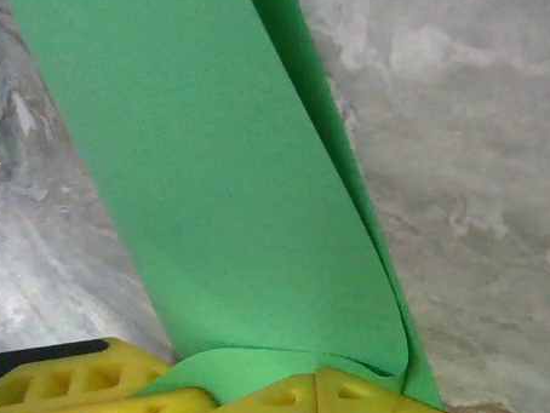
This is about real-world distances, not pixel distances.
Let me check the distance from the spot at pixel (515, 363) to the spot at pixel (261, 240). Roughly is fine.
0.05 m
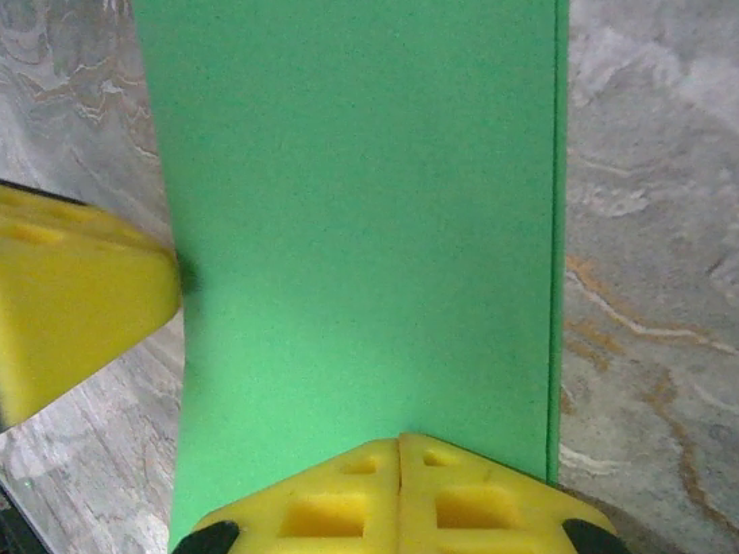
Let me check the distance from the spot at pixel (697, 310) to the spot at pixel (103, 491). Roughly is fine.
0.25 m
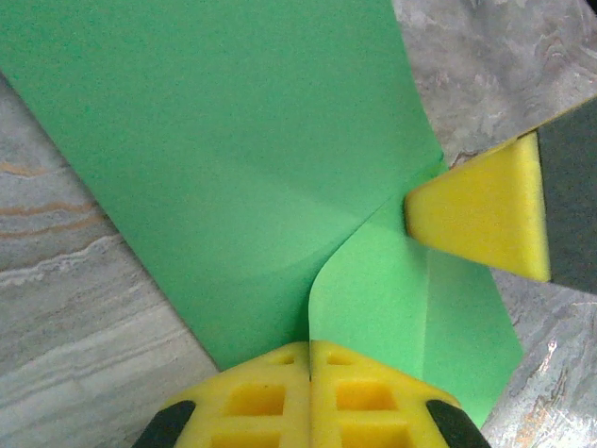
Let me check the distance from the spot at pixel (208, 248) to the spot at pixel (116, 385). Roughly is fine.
0.03 m
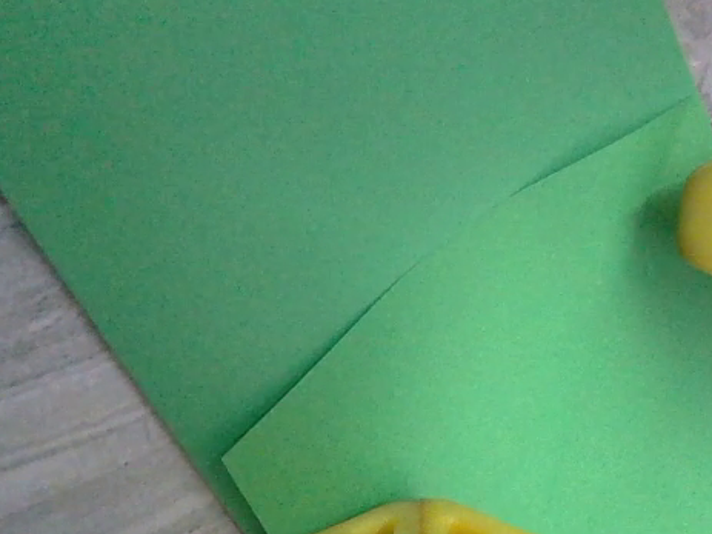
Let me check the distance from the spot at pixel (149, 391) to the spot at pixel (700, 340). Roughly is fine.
0.09 m
